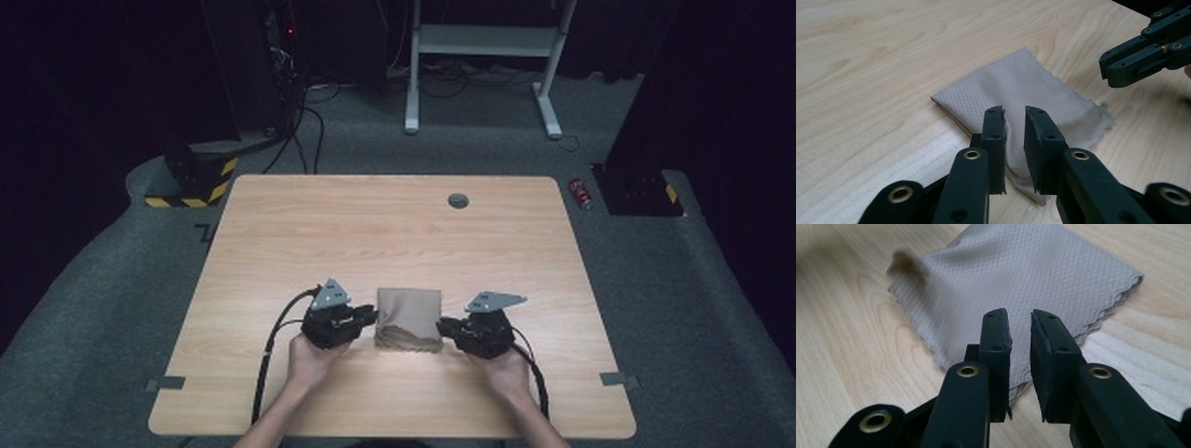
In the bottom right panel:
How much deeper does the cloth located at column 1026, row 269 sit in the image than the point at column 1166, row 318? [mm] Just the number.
32
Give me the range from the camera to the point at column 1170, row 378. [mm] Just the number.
126
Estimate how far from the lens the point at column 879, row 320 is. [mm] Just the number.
184
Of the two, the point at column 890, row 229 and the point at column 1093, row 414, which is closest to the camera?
point at column 1093, row 414
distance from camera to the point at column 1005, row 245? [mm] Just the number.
184
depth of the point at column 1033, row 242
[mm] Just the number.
180
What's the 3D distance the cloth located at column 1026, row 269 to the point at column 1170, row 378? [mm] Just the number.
103
